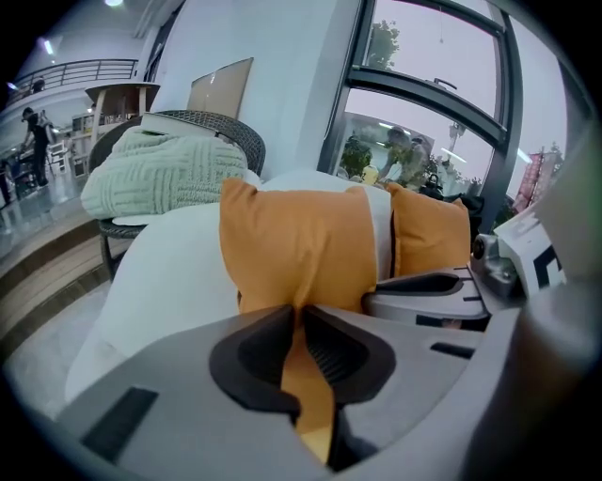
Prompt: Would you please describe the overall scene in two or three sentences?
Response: A gripper is in the foreground of a bright indoor seating area, facing a white seat with orange cushions on it. To the left is a dark woven chair holding a pale green textile, and a person stands further back near some furniture. A large dark-framed window on the right has greenery visible in it.

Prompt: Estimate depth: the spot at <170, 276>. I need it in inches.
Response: 4.9 inches

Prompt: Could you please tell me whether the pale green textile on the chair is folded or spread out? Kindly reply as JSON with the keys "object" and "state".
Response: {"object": "pale green textile", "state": "folded"}

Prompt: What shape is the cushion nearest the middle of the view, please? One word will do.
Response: Square

